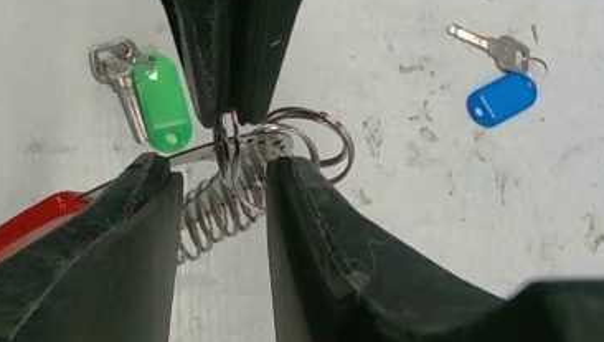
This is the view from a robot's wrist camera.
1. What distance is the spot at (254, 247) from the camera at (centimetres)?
33.1 centimetres
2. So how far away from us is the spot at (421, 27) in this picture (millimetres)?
409 millimetres
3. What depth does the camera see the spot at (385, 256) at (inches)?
3.7 inches
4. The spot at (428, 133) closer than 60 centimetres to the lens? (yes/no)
yes
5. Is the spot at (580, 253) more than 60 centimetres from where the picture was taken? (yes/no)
no
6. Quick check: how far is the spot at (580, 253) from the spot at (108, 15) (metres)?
0.273 metres
